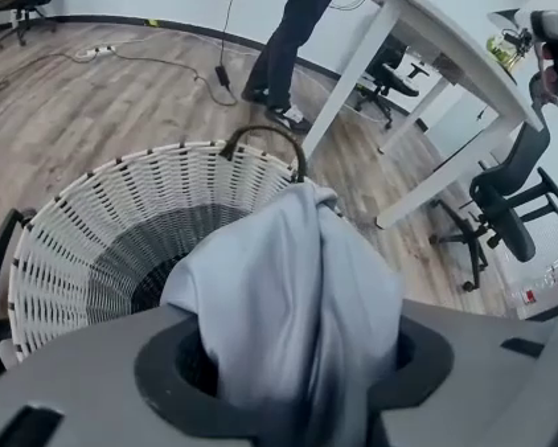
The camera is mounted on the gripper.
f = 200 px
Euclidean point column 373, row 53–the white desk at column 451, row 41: 218 millimetres
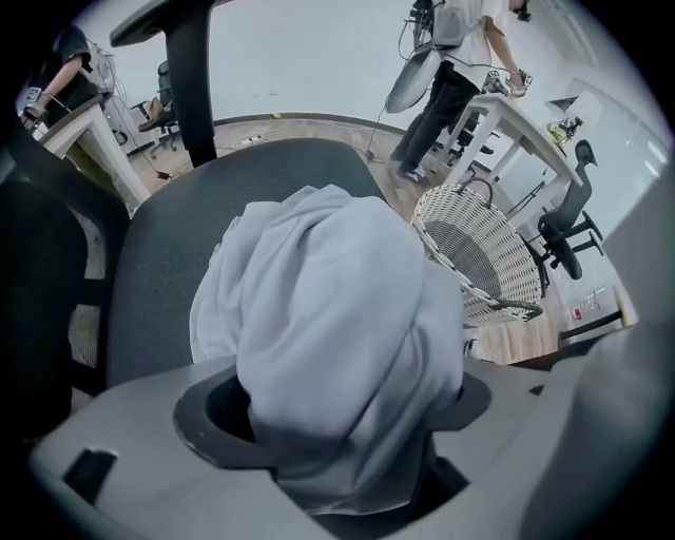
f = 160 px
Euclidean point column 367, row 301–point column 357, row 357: 27 millimetres
